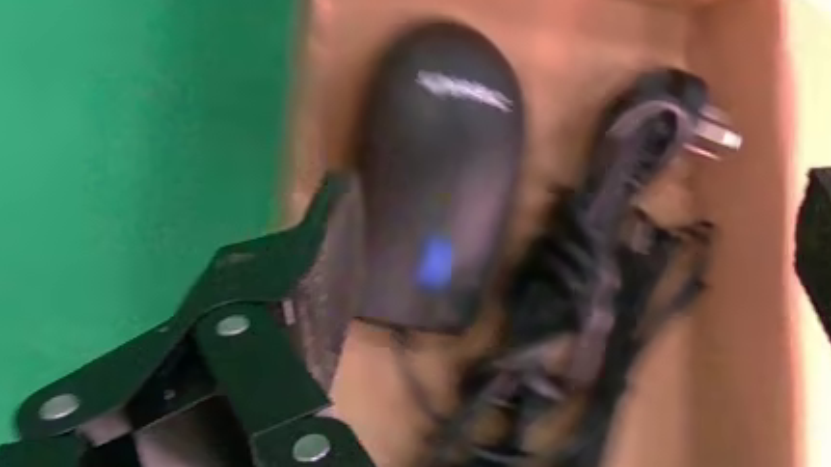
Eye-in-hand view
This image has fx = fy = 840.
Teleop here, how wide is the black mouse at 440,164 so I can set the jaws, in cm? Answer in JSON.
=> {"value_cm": 5.0}
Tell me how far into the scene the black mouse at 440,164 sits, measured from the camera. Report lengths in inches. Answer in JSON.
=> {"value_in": 9.9}
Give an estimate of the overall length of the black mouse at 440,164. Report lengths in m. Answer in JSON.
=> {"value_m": 0.095}
